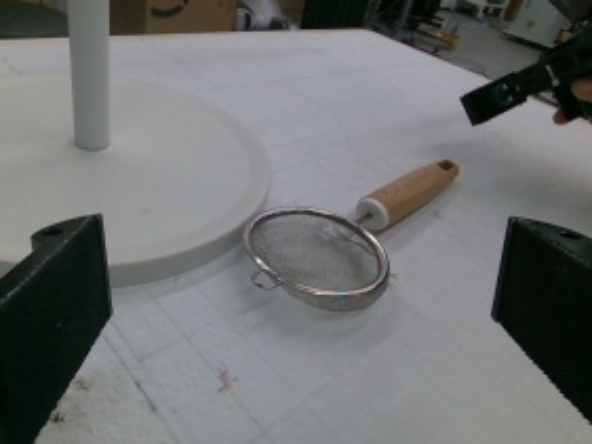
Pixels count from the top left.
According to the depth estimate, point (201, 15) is 186 cm from the camera.
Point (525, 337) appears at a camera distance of 9 cm.
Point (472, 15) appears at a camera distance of 503 cm.
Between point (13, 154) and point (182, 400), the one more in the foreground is point (182, 400).
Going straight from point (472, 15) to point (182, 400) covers 571 cm.
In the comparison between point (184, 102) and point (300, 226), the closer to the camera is point (300, 226).
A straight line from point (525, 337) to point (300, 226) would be 17 cm long.
